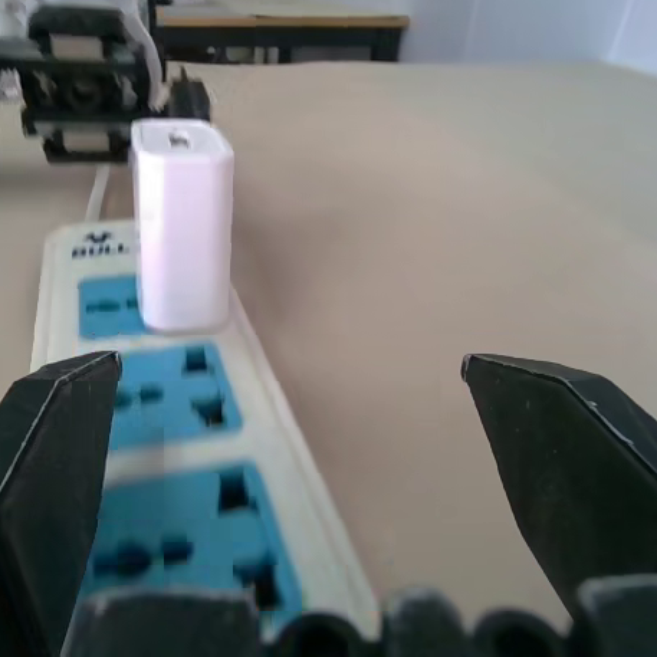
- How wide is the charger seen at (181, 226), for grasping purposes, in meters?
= 0.025
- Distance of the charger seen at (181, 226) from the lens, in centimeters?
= 14.9
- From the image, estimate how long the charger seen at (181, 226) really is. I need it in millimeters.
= 62
